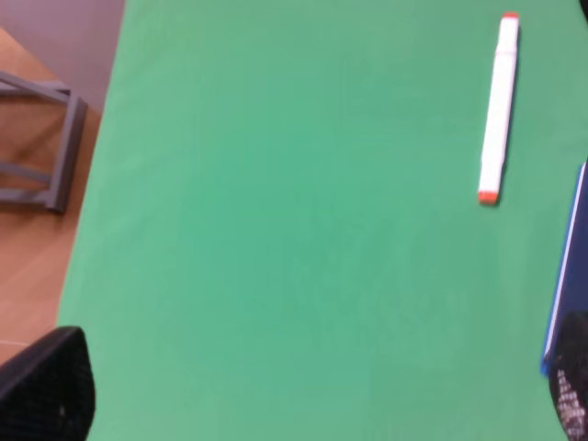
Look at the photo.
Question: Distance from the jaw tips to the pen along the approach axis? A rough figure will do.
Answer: 315 mm

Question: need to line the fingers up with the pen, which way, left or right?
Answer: Right

